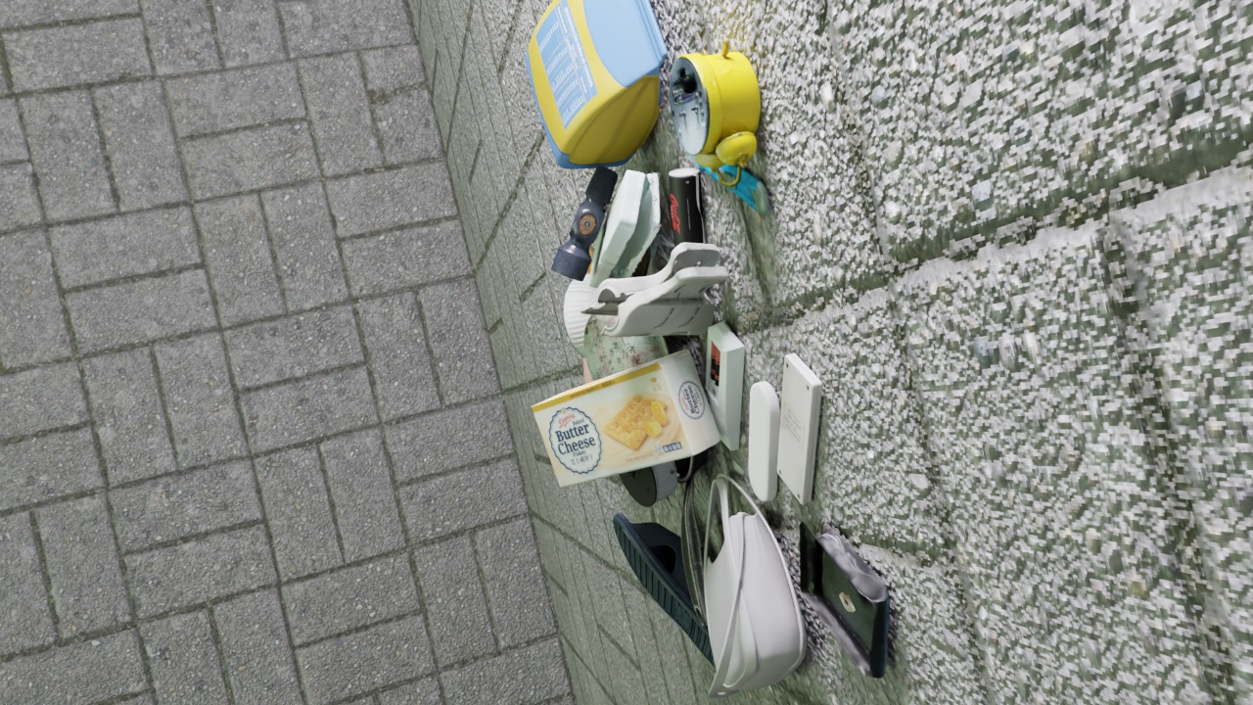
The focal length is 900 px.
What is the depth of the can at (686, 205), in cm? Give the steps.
Opposite edges: (682, 167), (688, 242)
Real size across the view ≈ 7.6 cm
Size in pixels = sqrt((688 - 682)^2 + (242 - 167)^2) = 75 px
Depth = focal length * real size / size in pixels = 900 * 7.6 / 75 = 91.2 cm
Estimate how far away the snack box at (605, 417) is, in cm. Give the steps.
Opposite edges: (547, 452), (705, 397)
Real size across the view ≈ 18.6 cm
Size in pixels = sqrt((705 - 547)^2 + (452 - 397)^2) = 167 px
Depth = focal length * real size / size in pixels = 900 * 18.6 / 167 = 100.2 cm
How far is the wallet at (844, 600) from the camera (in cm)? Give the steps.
Opposite edges: (800, 524), (883, 675)
Real size across the view ≈ 14.7 cm
Size in pixels = sqrt((883 - 800)^2 + (675 - 524)^2) = 172 px
Depth = focal length * real size / size in pixels = 900 * 14.7 / 172 = 76.9 cm
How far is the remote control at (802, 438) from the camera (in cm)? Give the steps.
Opposite edges: (805, 362), (797, 500)
Real size across the view ≈ 12.2 cm
Size in pixels = sqrt((805 - 797)^2 + (500 - 362)^2) = 138 px
Depth = focal length * real size / size in pixels = 900 * 12.2 / 138 = 79.6 cm
